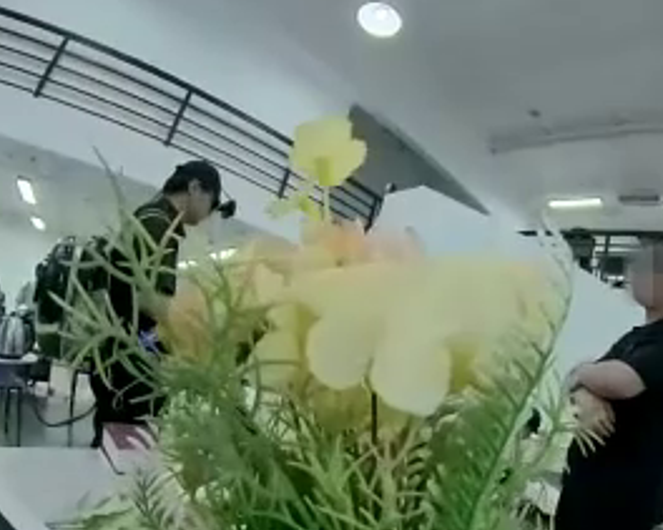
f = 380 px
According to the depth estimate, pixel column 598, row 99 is 5.31 m from the camera.
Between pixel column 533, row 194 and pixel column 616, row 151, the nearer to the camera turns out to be pixel column 616, row 151.
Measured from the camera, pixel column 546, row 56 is 5.12 m away.
